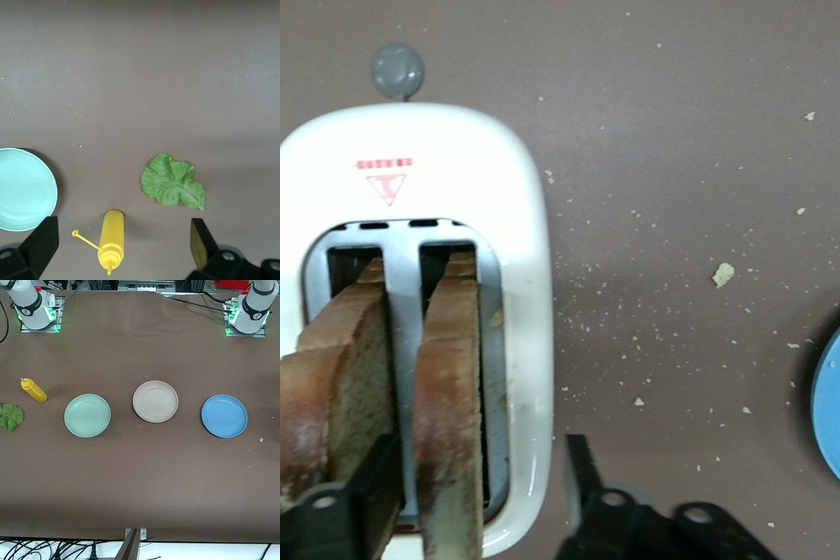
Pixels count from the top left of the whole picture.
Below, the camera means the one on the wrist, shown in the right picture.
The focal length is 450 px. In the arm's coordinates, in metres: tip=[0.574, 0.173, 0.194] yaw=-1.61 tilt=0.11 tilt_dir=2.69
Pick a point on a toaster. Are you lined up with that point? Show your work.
Toaster: at (525, 292)
Where the gripper would land: (481, 455)
Gap right in the image ≈ 0.016 m
Gap up in the image ≈ 0.051 m
Image right, in the arm's axes = (cos(yaw), sin(yaw)) = (cos(-1.61), sin(-1.61)) = (-0.039, -0.999)
Image up, in the arm's axes = (-sin(yaw), cos(yaw)) = (0.999, -0.039)
Move = gap right × image right + gap up × image up = 0.016 × (-0.039, -0.999) + 0.051 × (0.999, -0.039) = (0.050, -0.018) m
Target = tip + move = (0.574, 0.173) + (0.050, -0.018) = (0.624, 0.155) m
Distance to move = √(0.050² + (-0.018)²) = 0.053 m
Lined up (within 0.02 m)? 0.053 ≥ 0.02, so no
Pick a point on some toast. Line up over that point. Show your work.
Toast: at (452, 410)
Where the gripper would land: (481, 455)
Gap right in the image ≈ -0.005 m
Gap up in the image ≈ 0.031 m
Image right, in the arm's axes = (cos(yaw), sin(yaw)) = (cos(-1.61), sin(-1.61)) = (-0.039, -0.999)
Image up, in the arm's axes = (-sin(yaw), cos(yaw)) = (0.999, -0.039)
Move = gap right × image right + gap up × image up = -0.005 × (-0.039, -0.999) + 0.031 × (0.999, -0.039) = (0.031, 0.004) m
Target = tip + move = (0.574, 0.173) + (0.031, 0.004) = (0.605, 0.177) m
Distance to move = √(0.031² + 0.004²) = 0.031 m
Already lined up (within 0.02 m)? 0.031 ≥ 0.02, so no
